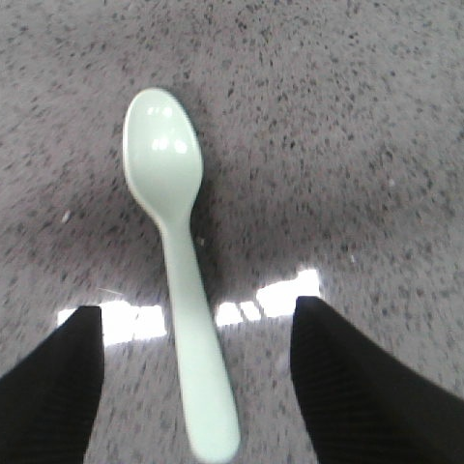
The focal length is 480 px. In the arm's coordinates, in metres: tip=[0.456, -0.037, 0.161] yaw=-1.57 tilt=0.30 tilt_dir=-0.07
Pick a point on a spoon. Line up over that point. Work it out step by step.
Spoon: pixel (162, 159)
Going straight down, the gripper lands at: (188, 264)
Gap right in the image ≈ -0.012 m
Gap up in the image ≈ 0.046 m
Image right, in the arm's axes = (cos(yaw), sin(yaw)) = (cos(-1.57), sin(-1.57)) = (0.001, -1.000)
Image up, in the arm's axes = (-sin(yaw), cos(yaw)) = (1.000, 0.001)
Move = gap right · image right + gap up · image up = -0.012 · (0.001, -1.000) + 0.046 · (1.000, 0.001) = (0.046, 0.012) m
Goal = tip + move = (0.456, -0.037) + (0.046, 0.012) = (0.502, -0.025) m
Distance to move = √(0.046² + 0.012²) = 0.048 m
Lined up before the move (within 0.02 m)? 0.048 ≥ 0.02, so no
